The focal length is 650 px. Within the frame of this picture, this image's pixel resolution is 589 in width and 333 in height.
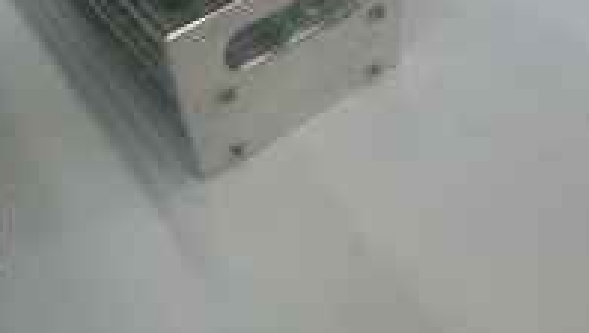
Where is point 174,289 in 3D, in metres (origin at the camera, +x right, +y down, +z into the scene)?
(-0.043, 0.043, 0.230)

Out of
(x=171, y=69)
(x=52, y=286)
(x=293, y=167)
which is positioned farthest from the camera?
(x=293, y=167)

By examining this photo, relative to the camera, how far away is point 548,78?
0.275 m

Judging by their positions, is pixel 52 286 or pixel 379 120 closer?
pixel 52 286

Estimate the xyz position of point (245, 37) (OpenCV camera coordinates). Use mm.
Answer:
(-18, -47, 231)

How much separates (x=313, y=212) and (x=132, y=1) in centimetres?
10.0

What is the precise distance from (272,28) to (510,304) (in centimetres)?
12.4

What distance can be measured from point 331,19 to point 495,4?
0.354 ft

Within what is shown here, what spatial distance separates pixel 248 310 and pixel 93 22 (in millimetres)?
157

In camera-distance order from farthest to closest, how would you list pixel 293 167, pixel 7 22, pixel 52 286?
1. pixel 7 22
2. pixel 293 167
3. pixel 52 286

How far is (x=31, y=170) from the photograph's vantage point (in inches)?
10.60

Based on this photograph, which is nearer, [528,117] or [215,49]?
[215,49]

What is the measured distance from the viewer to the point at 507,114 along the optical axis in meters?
0.265

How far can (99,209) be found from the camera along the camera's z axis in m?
0.254

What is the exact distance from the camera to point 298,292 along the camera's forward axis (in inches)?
8.84

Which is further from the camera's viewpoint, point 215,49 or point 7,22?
point 7,22

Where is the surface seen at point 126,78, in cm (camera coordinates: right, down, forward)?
(-7.9, -4.1, 29.8)

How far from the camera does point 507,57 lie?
0.285 meters

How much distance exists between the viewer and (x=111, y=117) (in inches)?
11.19

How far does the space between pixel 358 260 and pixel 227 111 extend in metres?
0.072

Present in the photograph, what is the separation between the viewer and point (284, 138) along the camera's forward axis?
268 mm

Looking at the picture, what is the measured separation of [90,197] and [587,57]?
0.711ft

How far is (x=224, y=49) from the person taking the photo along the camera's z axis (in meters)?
0.217
